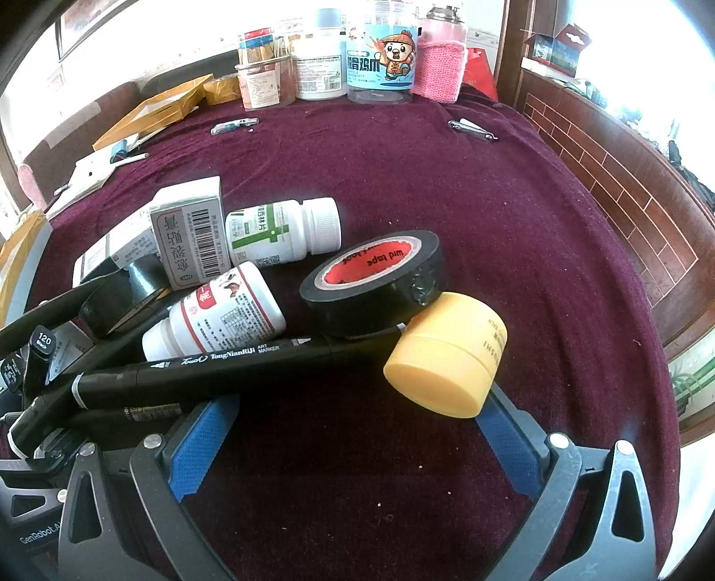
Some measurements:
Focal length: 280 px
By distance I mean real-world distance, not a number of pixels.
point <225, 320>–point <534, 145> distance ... 14.0 inches
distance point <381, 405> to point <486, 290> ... 3.4 inches
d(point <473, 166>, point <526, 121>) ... 8.1 inches
